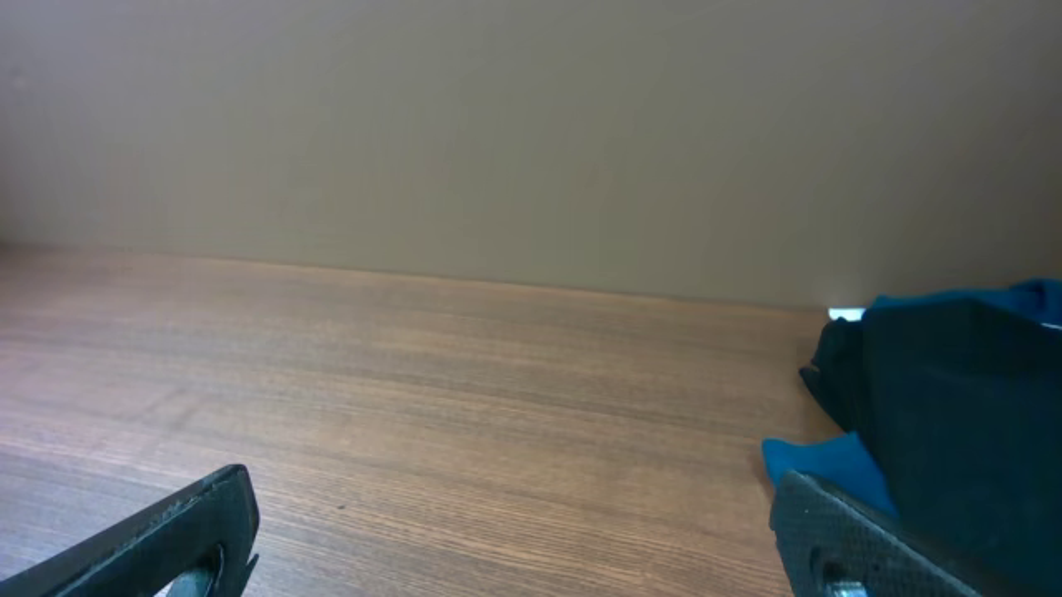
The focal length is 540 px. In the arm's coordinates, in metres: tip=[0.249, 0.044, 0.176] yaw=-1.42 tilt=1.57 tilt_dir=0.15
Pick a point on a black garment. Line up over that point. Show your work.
Black garment: at (963, 398)
Going straight down, the gripper lands: below the image
Gap right in the image: about 0.296 m
Gap up in the image: about 0.232 m
Image right, in the arm's axes = (cos(yaw), sin(yaw)) = (cos(-1.42), sin(-1.42)) = (0.150, -0.989)
Image up, in the arm's axes = (-sin(yaw), cos(yaw)) = (0.989, 0.150)
Move = gap right * image right + gap up * image up = 0.296 * (0.150, -0.989) + 0.232 * (0.989, 0.150) = (0.274, -0.258) m
Goal = tip + move = (0.249, 0.044) + (0.274, -0.258) = (0.523, -0.214) m
Length of the move = sqrt(0.274^2 + (-0.258)^2) = 0.376 m
Lined up before moving (within 0.02 m)? 0.376 >= 0.02, so no
